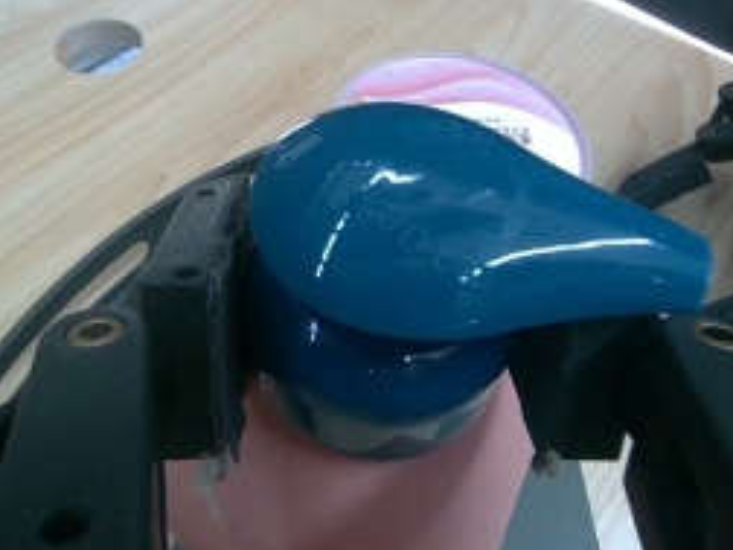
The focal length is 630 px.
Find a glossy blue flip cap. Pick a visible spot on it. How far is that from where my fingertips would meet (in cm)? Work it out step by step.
Where the fingertips would meet: pixel (365, 249), depth ≈ 11.4 cm
Glossy blue flip cap: pixel (431, 237), depth ≈ 7.6 cm
Ahead = object depth − fingertip depth = 7.6 − 11.4 = -3.8 cm
Right of the fingertips ≈ 0.5 cm
Down from the fingertips ≈ -0.4 cm
Straight-line distance = √(ahead² + right² + down²) = √((-3.8)² + 0.5² + (-0.4)²) = 3.9 cm
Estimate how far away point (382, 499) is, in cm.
10.1
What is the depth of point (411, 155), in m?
0.083
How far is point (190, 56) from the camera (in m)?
0.365
